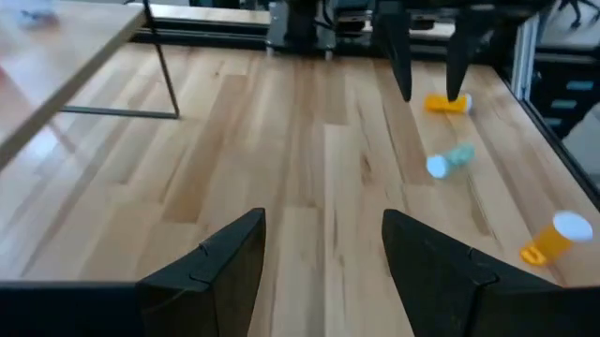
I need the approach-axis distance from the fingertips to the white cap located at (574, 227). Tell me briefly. I'd say 12.9 centimetres.
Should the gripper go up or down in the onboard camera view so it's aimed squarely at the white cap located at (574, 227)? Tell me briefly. Nudge it down.
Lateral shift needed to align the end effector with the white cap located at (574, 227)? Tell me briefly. Close to 22.2 centimetres to the right.
